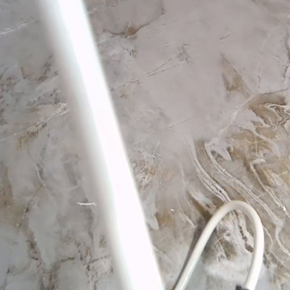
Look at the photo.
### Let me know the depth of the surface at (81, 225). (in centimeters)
Maybe 28.9 cm.

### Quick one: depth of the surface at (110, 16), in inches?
Depth: 16.5 in.

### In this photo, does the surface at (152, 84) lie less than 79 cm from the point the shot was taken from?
Yes.

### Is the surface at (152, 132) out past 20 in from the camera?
No.

